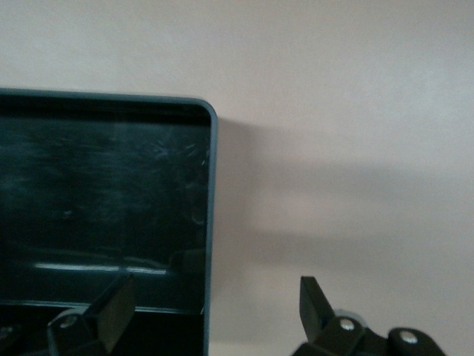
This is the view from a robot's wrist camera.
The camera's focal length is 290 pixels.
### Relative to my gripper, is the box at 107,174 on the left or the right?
left

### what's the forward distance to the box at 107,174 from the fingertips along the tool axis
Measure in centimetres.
14.2 cm

